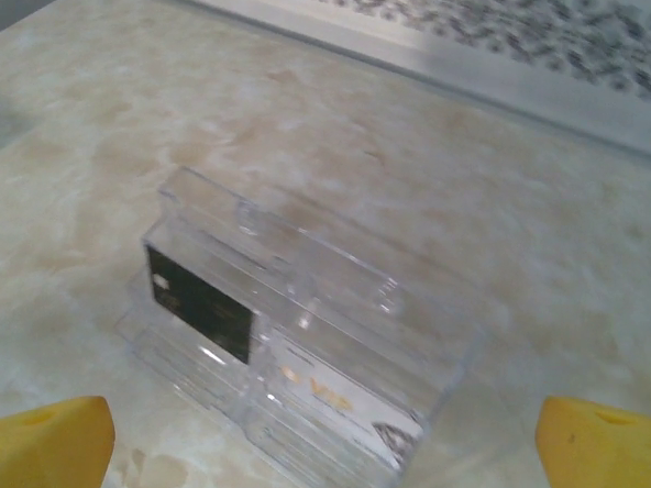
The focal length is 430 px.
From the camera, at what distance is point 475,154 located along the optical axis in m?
0.412

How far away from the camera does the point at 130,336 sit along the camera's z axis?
1.017ft

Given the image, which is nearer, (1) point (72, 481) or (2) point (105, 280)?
(1) point (72, 481)

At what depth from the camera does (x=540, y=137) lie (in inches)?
16.73

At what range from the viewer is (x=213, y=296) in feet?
0.826

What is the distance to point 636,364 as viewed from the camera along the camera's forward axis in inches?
11.62

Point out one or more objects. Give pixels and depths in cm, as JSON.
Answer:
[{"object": "pale card", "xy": [345, 400], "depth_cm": 22.4}, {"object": "black card", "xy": [200, 299], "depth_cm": 26.1}]

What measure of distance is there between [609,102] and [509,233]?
0.598ft

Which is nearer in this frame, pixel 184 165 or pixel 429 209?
pixel 429 209

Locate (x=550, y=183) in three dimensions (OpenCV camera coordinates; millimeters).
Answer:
(203, -55, 391)

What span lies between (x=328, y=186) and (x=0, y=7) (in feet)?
1.796

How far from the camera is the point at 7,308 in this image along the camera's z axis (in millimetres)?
323

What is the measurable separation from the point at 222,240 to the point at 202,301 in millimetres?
103

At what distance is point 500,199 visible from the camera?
14.99 inches

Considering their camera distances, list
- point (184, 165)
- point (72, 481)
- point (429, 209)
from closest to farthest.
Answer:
point (72, 481)
point (429, 209)
point (184, 165)

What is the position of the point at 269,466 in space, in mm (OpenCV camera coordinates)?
(-34, 137, 261)

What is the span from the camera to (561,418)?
85 mm

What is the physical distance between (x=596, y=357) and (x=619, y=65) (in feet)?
0.879
